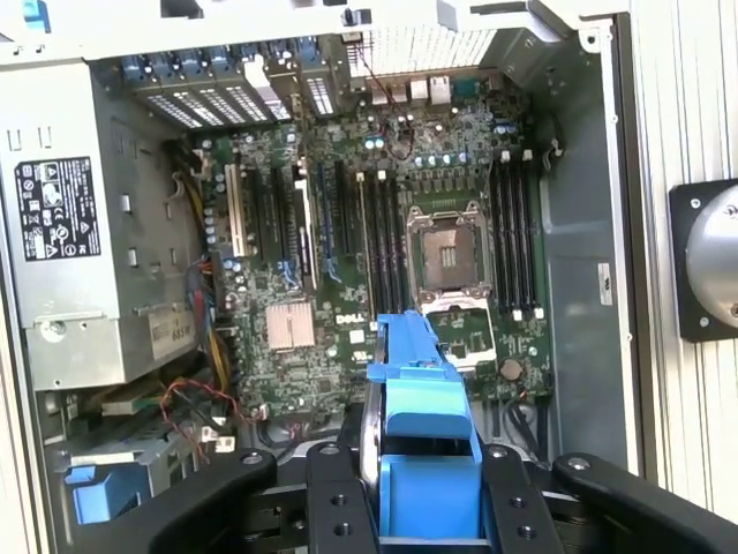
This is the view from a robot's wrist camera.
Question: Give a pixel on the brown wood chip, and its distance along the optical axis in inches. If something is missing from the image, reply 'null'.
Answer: null

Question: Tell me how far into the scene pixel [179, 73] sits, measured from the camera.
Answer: 12.5 inches

